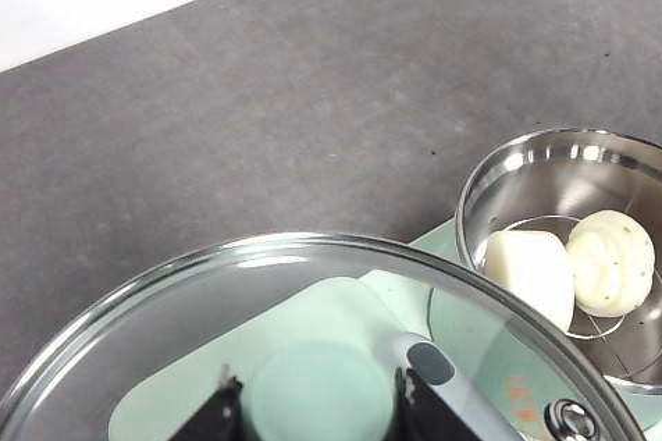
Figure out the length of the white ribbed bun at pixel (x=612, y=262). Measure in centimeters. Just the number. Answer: 6.1
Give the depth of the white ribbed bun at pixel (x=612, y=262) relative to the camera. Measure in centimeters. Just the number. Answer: 34.4
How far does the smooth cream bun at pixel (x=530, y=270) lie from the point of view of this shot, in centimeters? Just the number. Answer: 33.8
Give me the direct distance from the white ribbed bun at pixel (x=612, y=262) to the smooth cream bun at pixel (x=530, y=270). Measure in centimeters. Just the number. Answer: 4.7
